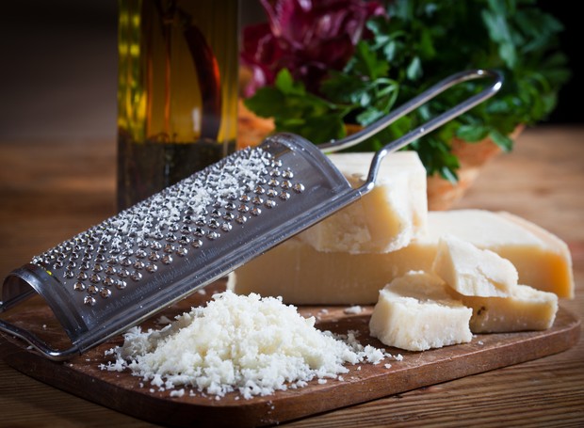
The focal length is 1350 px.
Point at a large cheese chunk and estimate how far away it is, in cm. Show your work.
Pixel: (379, 269)
Edge pixels: (229, 280), (565, 244)
Apparent size = √((565 - 229)² + (280 - 244)²) = 338 px
True size ≈ 15.9 cm
Depth = focal length · true size / apparent size = 1350 · 15.9 / 338 = 63.5 cm
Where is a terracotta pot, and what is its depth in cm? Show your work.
Pixel: (435, 183)
Edge pixels: (240, 127), (478, 172)
Apparent size = √((478 - 240)² + (172 - 127)²) = 242 px
True size ≈ 13.7 cm
Depth = focal length · true size / apparent size = 1350 · 13.7 / 242 = 76.4 cm
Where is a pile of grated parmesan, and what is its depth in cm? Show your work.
Pixel: (239, 350)
Edge pixels: (106, 353), (389, 356)
Apparent size = √((389 - 106)² + (356 - 353)²) = 283 px
True size ≈ 11.3 cm
Depth = focal length · true size / apparent size = 1350 · 11.3 / 283 = 53.9 cm
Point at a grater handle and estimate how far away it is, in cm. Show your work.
Pixel: (422, 127)
Edge pixels: (326, 151), (499, 72)
Apparent size = √((499 - 326)² + (151 - 72)²) = 190 px
True size ≈ 9.2 cm
Depth = focal length · true size / apparent size = 1350 · 9.2 / 190 = 65.4 cm
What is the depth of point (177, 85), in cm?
68.1
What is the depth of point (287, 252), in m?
0.629
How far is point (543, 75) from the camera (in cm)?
79.4
